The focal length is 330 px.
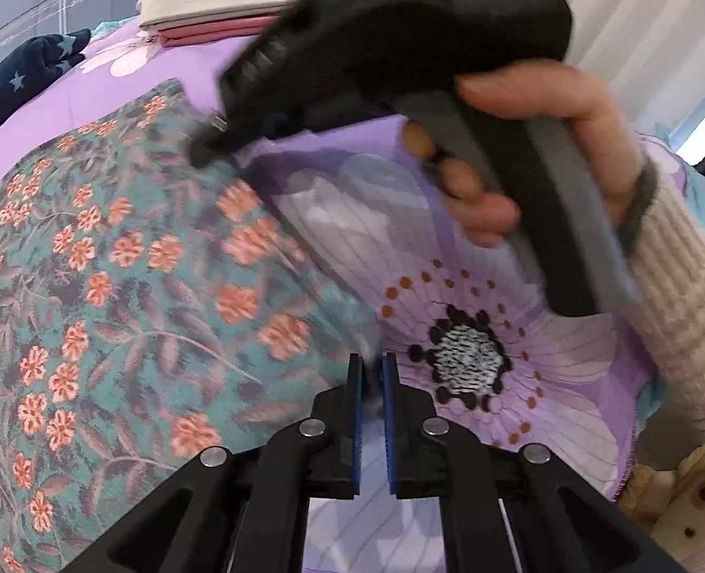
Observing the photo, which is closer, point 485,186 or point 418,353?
point 485,186

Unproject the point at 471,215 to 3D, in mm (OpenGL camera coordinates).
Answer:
(41, 25, -107)

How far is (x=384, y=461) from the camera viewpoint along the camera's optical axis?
0.123 meters

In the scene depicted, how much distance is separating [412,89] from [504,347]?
0.128 metres

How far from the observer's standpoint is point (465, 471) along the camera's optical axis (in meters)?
0.062

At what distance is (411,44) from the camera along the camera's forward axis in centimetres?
7.2

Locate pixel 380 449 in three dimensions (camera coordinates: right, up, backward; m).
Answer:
(0.011, -0.069, -0.126)

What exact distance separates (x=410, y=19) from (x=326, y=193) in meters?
0.116

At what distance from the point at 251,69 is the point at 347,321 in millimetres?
108

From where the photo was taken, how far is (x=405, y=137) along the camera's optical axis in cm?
10.8

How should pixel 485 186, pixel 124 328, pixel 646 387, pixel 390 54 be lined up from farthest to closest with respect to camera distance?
pixel 646 387 > pixel 124 328 > pixel 485 186 > pixel 390 54

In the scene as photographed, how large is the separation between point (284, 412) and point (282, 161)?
0.138 meters

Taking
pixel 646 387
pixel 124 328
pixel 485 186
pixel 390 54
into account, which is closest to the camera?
pixel 390 54

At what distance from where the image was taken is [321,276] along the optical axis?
147mm

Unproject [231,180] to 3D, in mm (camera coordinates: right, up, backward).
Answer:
(-64, 56, -158)

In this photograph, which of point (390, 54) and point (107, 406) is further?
point (107, 406)

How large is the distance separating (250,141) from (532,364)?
0.636 ft

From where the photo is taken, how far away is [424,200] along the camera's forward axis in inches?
7.32

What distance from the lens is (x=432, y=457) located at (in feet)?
0.239

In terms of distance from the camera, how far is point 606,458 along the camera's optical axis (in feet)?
0.428

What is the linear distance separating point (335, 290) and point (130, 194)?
0.135 meters

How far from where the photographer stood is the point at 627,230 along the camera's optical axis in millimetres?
87

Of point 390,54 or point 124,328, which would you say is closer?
point 390,54
